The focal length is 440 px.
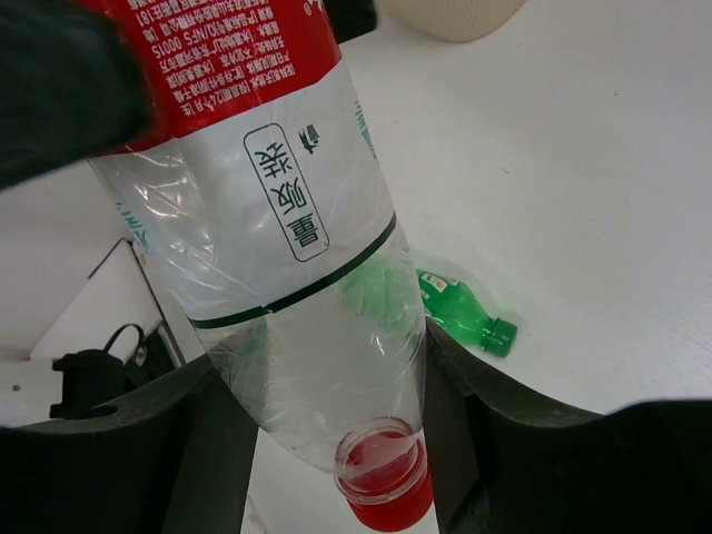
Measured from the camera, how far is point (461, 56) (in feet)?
1.594

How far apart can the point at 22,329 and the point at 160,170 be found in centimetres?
83.4

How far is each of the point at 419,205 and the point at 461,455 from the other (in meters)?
0.390

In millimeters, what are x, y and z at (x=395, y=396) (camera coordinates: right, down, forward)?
(9, 31, 109)

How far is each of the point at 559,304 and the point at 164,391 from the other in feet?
1.132

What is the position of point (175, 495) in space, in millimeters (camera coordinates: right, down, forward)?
(-31, 39, 75)

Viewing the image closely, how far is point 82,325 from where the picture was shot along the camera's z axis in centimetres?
69.1

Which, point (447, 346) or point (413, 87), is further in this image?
point (413, 87)

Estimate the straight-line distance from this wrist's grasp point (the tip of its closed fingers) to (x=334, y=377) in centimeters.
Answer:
5.0

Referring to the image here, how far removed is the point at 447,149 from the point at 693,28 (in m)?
0.228

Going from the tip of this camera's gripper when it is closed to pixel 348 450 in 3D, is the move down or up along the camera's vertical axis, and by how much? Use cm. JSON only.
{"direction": "down", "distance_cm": 2.7}

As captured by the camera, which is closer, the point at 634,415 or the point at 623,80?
the point at 634,415

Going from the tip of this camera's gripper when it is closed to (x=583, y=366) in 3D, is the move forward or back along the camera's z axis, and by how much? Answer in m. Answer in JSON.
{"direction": "forward", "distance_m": 0.193}

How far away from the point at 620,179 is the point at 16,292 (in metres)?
0.810

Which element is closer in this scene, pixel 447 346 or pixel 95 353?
pixel 447 346

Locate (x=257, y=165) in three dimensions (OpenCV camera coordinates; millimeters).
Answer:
(-17, -18, 74)

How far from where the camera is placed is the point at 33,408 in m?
0.394

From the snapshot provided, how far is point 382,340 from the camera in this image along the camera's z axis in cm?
10.0

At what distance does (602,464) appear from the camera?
41mm

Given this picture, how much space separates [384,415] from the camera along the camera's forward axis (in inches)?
4.34

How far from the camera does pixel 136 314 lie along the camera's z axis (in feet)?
2.075

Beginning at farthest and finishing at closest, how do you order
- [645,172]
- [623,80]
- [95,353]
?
[95,353]
[623,80]
[645,172]

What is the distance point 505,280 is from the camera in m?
0.391

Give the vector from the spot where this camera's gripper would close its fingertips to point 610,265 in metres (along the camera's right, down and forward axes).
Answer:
(0.210, -0.023, 0.205)

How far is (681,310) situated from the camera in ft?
1.056

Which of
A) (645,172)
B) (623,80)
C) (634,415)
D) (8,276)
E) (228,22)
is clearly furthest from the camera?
(8,276)

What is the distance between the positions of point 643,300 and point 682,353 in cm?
4.5
